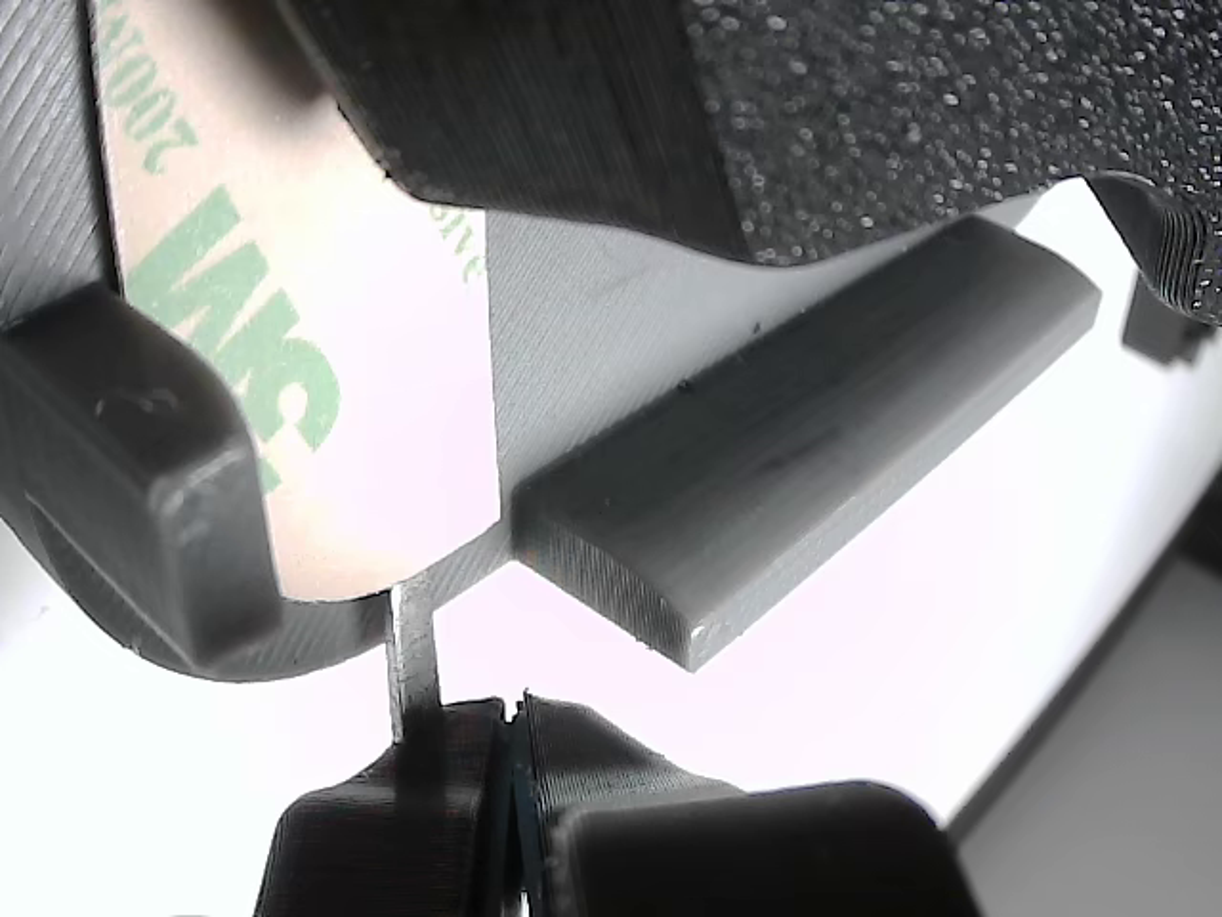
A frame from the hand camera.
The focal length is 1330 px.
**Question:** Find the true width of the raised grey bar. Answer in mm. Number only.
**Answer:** 23

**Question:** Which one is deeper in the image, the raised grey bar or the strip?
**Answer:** raised grey bar

